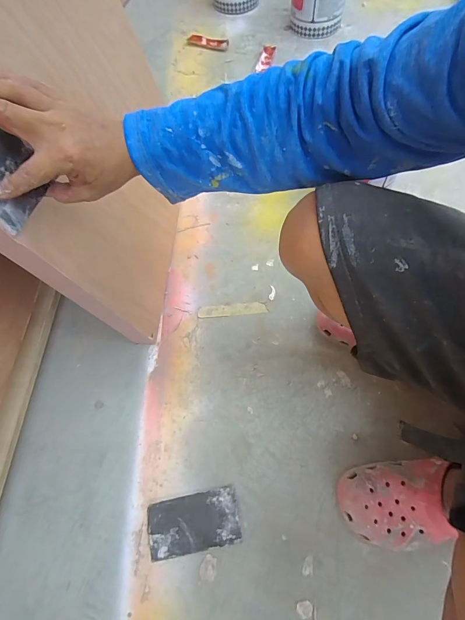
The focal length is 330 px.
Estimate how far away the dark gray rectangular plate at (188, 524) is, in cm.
51.1
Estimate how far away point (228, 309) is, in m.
0.658
